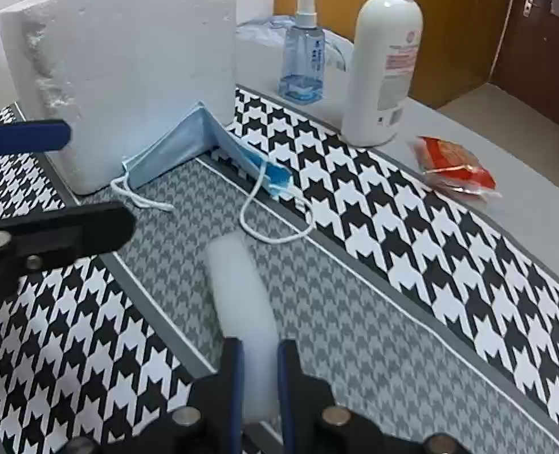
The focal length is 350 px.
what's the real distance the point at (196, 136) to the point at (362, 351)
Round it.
21 centimeters
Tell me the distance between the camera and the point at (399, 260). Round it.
22 centimeters
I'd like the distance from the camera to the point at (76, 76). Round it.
19 centimeters
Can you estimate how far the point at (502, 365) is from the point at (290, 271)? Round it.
15 centimeters
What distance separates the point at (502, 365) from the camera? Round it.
17 centimeters
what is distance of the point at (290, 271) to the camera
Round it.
21 centimeters
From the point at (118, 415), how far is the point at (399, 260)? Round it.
19 centimeters
